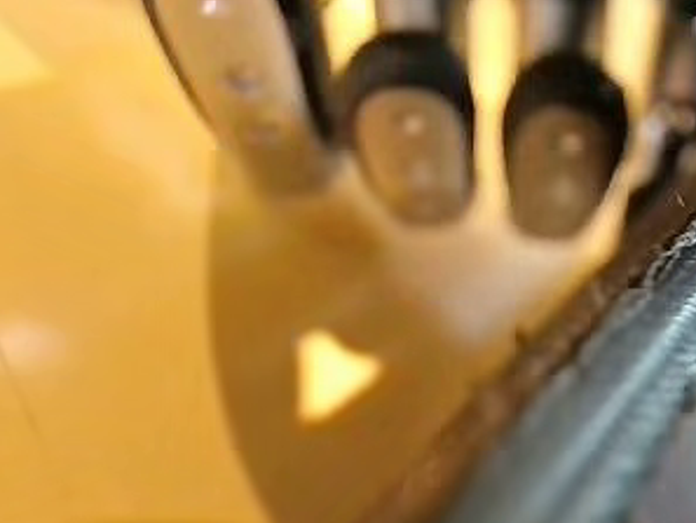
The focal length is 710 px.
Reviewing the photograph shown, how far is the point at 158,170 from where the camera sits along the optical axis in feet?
0.408

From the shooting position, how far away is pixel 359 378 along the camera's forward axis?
0.370 feet

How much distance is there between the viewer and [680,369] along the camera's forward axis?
54 millimetres

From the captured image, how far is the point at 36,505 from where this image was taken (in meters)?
0.117

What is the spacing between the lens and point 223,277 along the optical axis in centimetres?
11.9

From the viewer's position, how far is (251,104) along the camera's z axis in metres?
0.099

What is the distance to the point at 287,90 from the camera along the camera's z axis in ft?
0.324

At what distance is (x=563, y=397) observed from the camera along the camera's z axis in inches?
1.96

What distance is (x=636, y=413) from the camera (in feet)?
0.165
